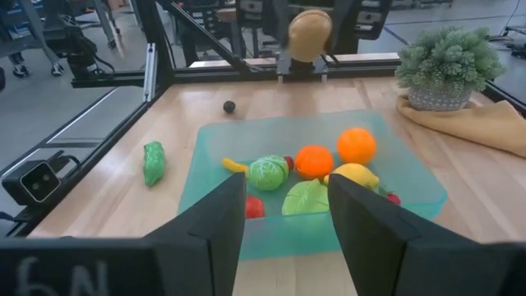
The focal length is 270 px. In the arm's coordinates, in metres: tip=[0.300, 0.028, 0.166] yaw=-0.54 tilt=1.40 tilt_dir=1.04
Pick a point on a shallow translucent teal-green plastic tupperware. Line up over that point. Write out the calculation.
Shallow translucent teal-green plastic tupperware: pixel (280, 235)
Spot straight below the gripper: below the image
Error right in the image ≈ -0.003 m
Error up in the image ≈ 0.093 m
Image right, in the arm's axes = (cos(yaw), sin(yaw)) = (cos(-0.54), sin(-0.54)) = (0.858, -0.514)
Image up, in the arm's axes = (-sin(yaw), cos(yaw)) = (0.514, 0.858)
Move = error right × image right + error up × image up = -0.003 × (0.858, -0.514) + 0.093 × (0.514, 0.858) = (0.045, 0.081) m
New position = tip + move = (0.300, 0.028) + (0.045, 0.081) = (0.345, 0.109) m
Length of the move = √(0.045² + 0.081²) = 0.093 m
Lined up already (within 0.02 m)? 0.093 ≥ 0.02, so no
